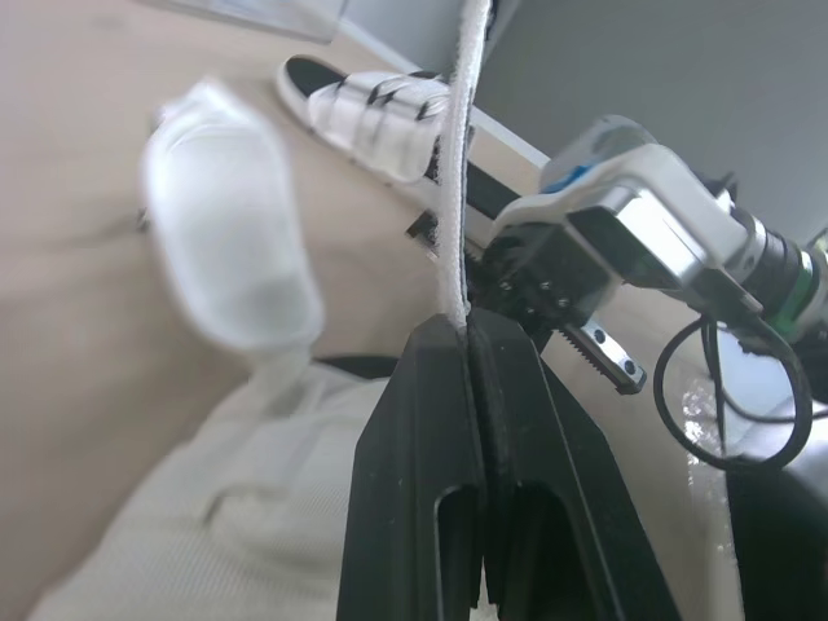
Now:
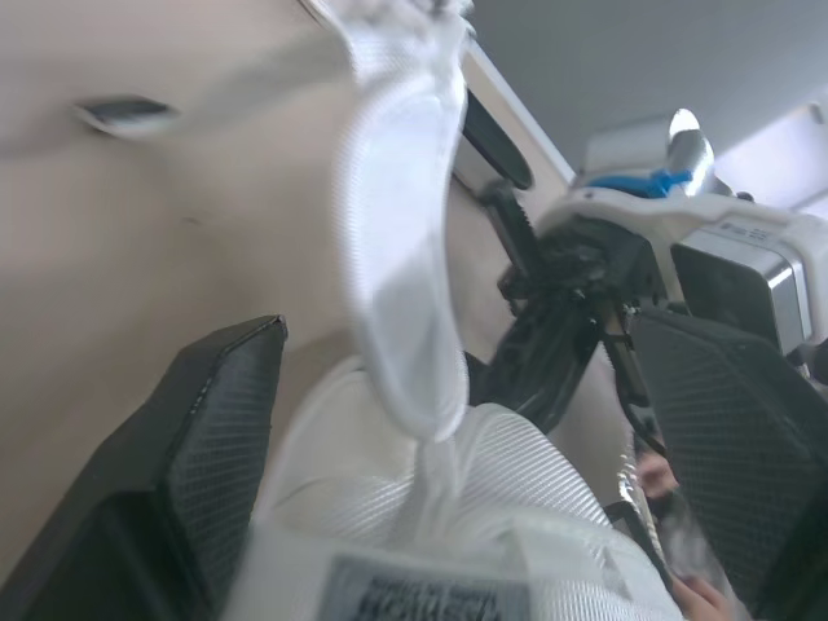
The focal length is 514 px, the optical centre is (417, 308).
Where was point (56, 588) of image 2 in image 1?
on the gripper
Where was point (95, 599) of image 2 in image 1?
on the gripper
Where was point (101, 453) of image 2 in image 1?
on the gripper
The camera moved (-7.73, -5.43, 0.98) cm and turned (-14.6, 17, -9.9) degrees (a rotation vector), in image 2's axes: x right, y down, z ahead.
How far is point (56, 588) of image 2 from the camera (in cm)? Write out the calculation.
Match in image 1: it moves with the camera, so can't triangulate
Depth: about 5.0 cm
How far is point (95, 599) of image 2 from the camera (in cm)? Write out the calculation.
Match in image 1: it moves with the camera, so can't triangulate
Depth: about 5.2 cm
